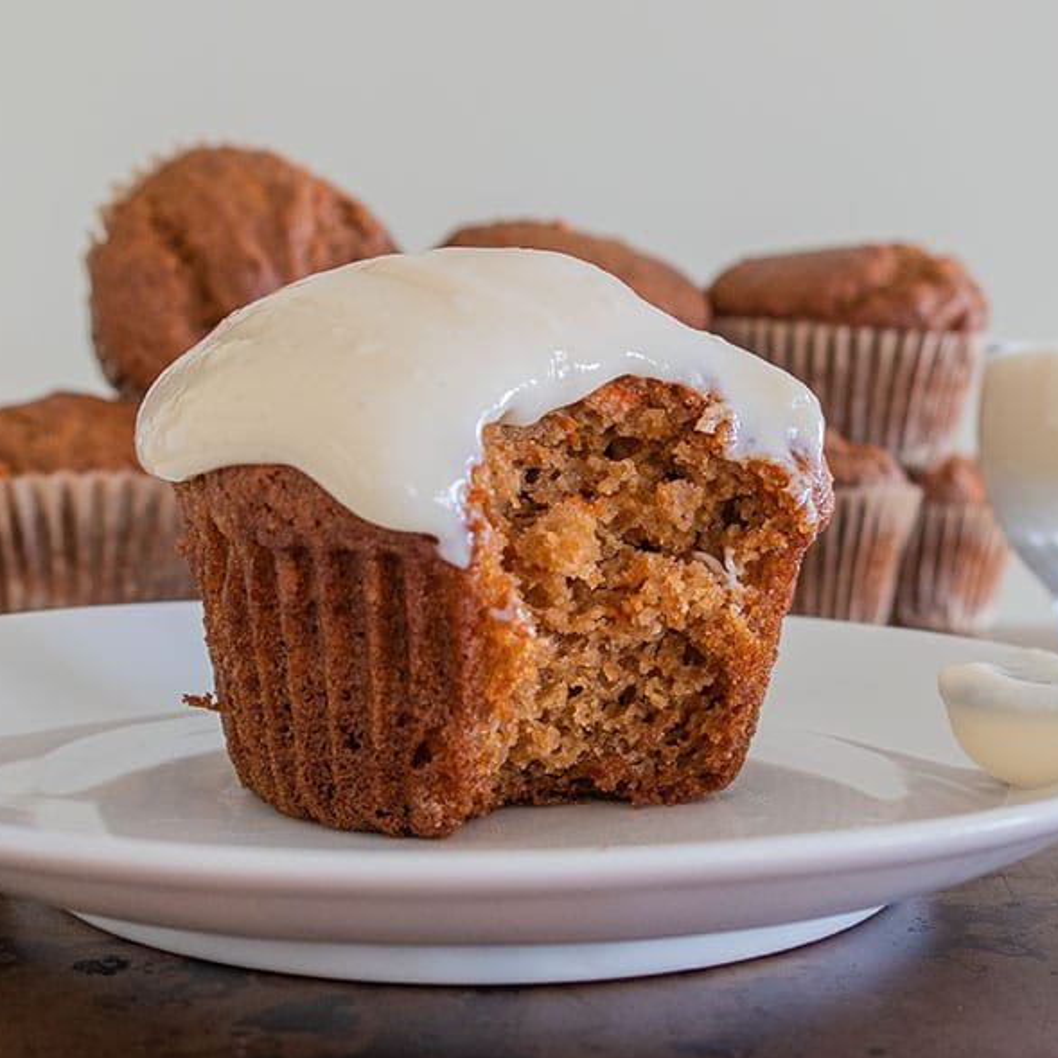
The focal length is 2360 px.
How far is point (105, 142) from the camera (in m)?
0.772
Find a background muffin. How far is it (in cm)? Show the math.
Position in the image: (212, 250)
Opposite edges: (94, 315), (331, 185)
Apparent span = sqrt((331 - 94)^2 + (315 - 185)^2) = 270 px
Real span: about 5.7 cm
Depth = focal length * real span / apparent span = 2360 * 5.7 / 270 = 49.8 cm
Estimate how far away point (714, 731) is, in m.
0.262
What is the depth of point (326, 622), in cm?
24.6
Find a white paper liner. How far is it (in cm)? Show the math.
Position in the image: (877, 379)
Opposite edges: (715, 322), (974, 415)
Apparent span = sqrt((974 - 715)^2 + (415 - 322)^2) = 275 px
Real span: about 6.4 cm
Depth = focal length * real span / apparent span = 2360 * 6.4 / 275 = 54.9 cm
